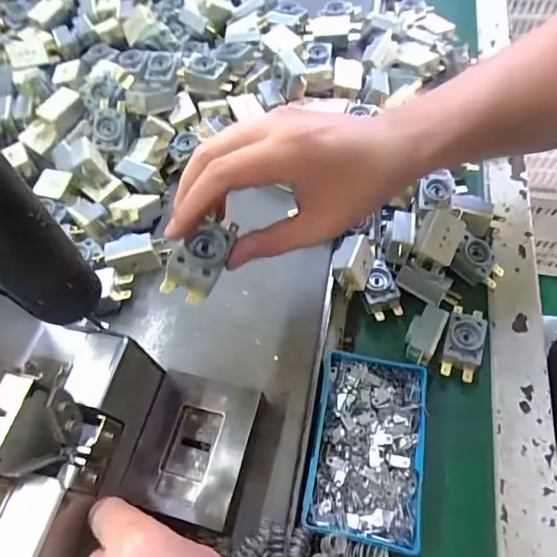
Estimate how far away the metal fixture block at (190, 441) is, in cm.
27.1
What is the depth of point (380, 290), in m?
0.345
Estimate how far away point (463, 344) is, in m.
0.320
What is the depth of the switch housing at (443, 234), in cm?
34.5
